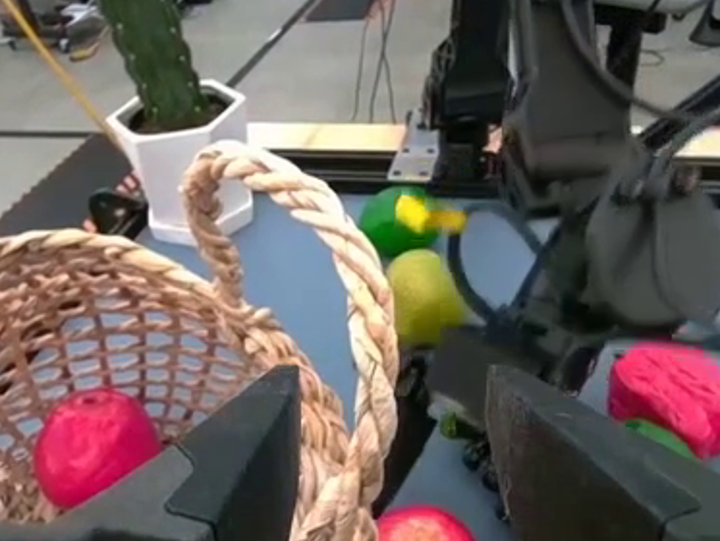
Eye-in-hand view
Looking at this photo, would you say the surface at (82, 58) is nearer to the camera than the surface at (342, 371)? Return JSON.
Answer: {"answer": false}
In three-dimensional space, how far apart are the surface at (645, 426) and the surface at (246, 66) (centimeters)? No need to be exact. Return JSON.
Answer: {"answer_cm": 339}
What's the range from the camera to the surface at (377, 55) (centimeters)? No need to be exact. Return JSON.
Answer: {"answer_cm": 343}
